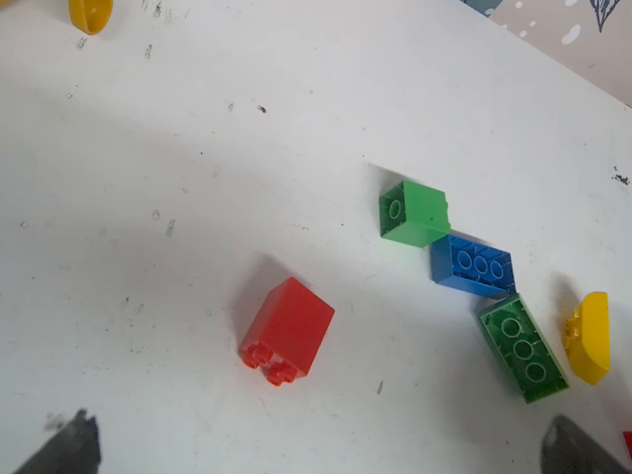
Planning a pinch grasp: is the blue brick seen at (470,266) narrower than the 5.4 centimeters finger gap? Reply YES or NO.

YES

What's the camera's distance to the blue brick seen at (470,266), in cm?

33.6 centimeters

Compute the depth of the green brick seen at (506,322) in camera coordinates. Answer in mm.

332 millimeters

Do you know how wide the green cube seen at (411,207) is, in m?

0.051 meters

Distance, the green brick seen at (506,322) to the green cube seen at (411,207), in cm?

10.9 centimeters

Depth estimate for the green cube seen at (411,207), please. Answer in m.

0.317 meters

